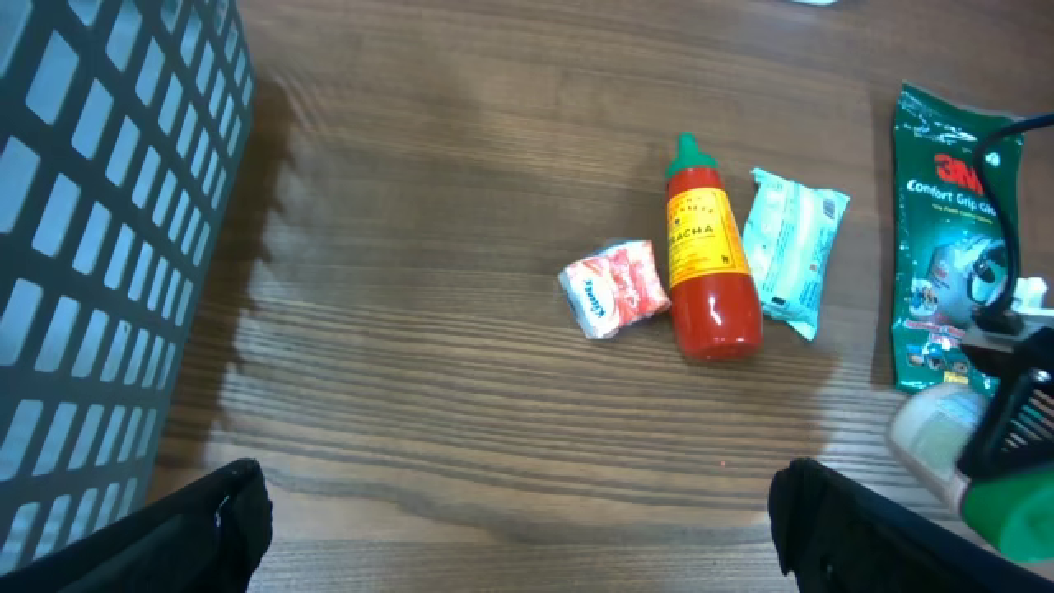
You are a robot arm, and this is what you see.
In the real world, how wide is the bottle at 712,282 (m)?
0.05 metres.
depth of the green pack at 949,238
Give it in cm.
47 centimetres.
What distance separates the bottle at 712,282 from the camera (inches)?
14 inches.
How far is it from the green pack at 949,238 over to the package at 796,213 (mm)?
169 millimetres.
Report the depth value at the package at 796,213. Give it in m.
0.42 metres.
